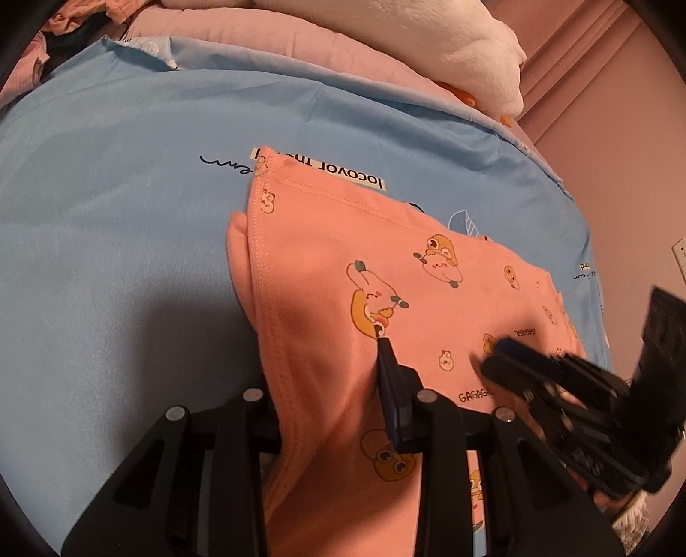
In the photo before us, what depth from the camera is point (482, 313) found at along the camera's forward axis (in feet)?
0.561

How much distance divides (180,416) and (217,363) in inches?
1.39

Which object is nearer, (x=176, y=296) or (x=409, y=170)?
(x=176, y=296)

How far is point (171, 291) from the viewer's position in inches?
3.98

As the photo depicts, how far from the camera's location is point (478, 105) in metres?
0.328

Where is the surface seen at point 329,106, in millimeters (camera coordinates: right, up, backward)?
(-13, 157, -200)

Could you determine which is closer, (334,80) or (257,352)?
(257,352)

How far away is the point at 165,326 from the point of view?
0.308 ft

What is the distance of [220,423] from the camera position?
0.212 ft

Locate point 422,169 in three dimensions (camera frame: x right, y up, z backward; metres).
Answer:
(0.081, 0.114, -0.245)

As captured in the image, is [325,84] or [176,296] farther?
[325,84]

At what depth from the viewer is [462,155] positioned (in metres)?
0.267

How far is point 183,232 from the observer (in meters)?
0.115

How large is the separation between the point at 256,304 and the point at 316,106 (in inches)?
7.44

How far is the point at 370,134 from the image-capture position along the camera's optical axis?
22.5 centimetres

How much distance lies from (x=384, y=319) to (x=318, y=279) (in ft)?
0.125

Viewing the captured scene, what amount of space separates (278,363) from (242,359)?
0.024 m
